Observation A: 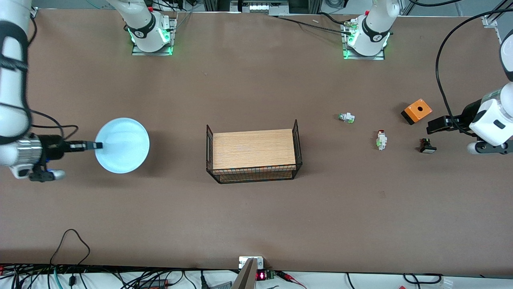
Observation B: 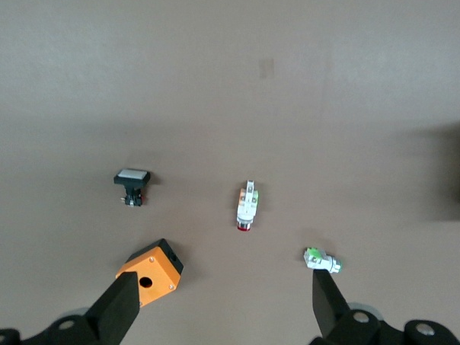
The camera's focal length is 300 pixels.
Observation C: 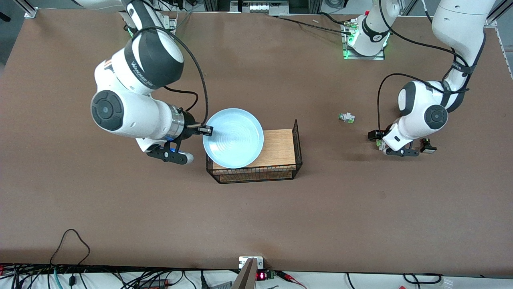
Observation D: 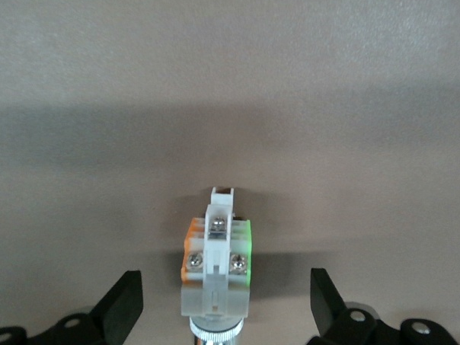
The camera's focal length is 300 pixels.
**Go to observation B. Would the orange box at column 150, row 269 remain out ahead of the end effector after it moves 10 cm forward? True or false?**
true

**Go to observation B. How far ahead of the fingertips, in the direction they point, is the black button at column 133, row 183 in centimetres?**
31.1 cm

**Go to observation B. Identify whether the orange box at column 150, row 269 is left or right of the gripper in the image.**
left

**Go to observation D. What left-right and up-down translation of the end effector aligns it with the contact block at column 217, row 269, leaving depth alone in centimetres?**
left by 0.2 cm, then up by 2.2 cm

